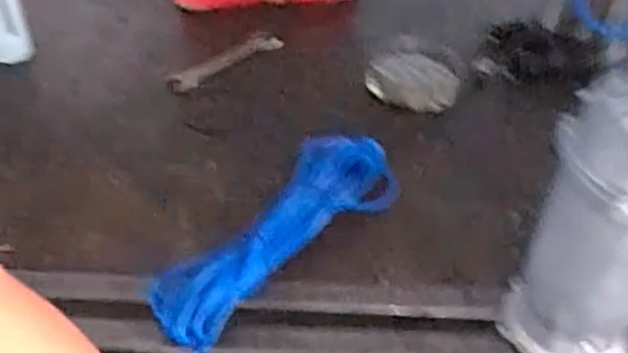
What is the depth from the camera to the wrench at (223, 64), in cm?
110.6
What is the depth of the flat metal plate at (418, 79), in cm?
104.3
